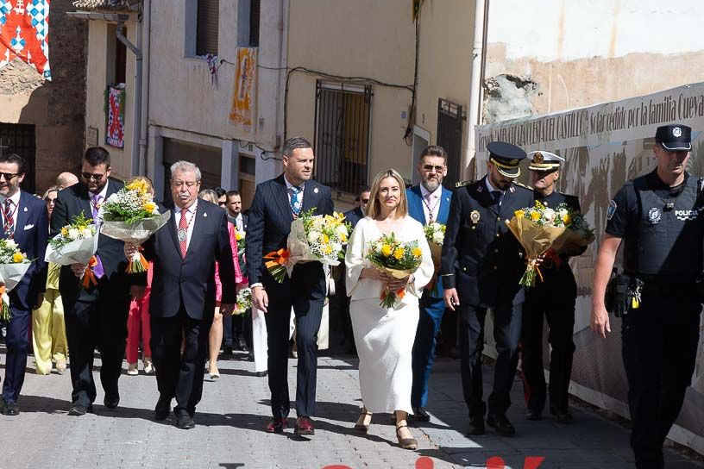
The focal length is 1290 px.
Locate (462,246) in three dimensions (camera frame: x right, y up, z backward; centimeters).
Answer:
(76, -8, -892)

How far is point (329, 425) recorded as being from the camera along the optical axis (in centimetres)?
920

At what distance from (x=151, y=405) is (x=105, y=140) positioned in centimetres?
2272

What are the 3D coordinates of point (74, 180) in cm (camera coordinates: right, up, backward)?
(-257, 50, -1184)

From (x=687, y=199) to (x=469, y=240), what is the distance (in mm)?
2086

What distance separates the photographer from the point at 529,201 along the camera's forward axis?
896 cm

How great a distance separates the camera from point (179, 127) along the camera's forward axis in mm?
28229

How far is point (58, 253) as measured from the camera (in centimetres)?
926

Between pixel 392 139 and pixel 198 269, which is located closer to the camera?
pixel 198 269

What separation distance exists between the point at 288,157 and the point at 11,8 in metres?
11.4

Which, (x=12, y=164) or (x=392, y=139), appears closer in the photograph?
(x=12, y=164)

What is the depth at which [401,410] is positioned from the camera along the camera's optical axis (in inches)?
335

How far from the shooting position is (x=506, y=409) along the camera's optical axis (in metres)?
8.97

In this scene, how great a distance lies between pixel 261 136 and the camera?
81.8 ft

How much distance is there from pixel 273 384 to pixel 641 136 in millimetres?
3088

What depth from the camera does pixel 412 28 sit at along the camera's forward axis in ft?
58.1

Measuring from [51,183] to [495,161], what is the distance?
26.6m

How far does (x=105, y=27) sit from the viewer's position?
3191cm

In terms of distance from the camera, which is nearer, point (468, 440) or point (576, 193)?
point (468, 440)

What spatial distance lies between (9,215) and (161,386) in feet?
6.09

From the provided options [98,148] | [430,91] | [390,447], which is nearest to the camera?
[390,447]

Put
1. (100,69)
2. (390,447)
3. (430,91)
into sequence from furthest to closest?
1. (100,69)
2. (430,91)
3. (390,447)

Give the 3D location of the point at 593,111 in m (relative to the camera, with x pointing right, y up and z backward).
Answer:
(1.88, 0.96, -10.10)
